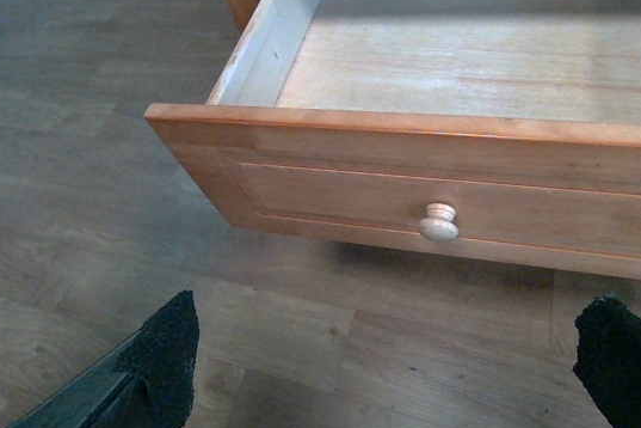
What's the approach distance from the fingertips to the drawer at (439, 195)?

7 in.

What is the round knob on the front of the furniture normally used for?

It is used as a handle for pulling the drawer open and pushing it shut.

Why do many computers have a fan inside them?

The fan moves air over the hot components to keep them from overheating.

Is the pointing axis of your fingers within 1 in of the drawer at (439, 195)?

No.

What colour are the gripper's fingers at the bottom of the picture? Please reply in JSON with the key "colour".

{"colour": "black"}

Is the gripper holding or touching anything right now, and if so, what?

Nothing, it's empty

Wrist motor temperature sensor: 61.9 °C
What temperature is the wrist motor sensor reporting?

The wrist motor sensor is reporting 61.9 °C.

